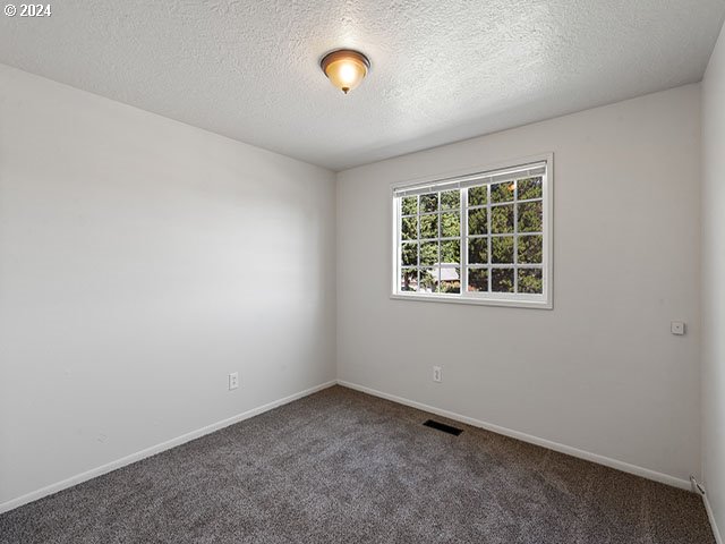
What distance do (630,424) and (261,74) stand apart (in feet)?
10.4

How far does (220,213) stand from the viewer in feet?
9.77

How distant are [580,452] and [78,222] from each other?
3653 mm

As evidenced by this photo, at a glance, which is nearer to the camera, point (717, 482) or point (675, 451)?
point (717, 482)

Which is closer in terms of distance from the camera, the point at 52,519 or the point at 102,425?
the point at 52,519

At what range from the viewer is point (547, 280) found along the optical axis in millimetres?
2635

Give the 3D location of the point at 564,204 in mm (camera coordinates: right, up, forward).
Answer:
(1457, 486, 2557)

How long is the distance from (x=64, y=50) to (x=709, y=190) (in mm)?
3463

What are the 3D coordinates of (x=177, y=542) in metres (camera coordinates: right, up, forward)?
(-0.90, -1.31, 1.73)

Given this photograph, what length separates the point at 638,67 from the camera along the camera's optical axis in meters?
1.95

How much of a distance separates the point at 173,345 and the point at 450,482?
2164 millimetres

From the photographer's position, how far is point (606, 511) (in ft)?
6.33

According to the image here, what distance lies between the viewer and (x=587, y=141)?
8.07ft

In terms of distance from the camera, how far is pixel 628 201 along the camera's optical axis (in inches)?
90.9

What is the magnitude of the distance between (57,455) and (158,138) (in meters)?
2.14

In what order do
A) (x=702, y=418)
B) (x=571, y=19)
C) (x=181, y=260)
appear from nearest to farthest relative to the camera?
(x=571, y=19)
(x=702, y=418)
(x=181, y=260)

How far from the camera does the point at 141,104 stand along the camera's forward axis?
2416 mm

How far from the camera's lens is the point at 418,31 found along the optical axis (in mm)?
1671

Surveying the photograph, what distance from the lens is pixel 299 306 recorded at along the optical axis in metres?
3.67

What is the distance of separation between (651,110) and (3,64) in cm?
379

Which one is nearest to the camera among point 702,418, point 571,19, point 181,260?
point 571,19

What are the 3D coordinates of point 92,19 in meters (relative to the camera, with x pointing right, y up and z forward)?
(-1.22, 1.14, 1.60)

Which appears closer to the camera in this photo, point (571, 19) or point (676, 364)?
point (571, 19)
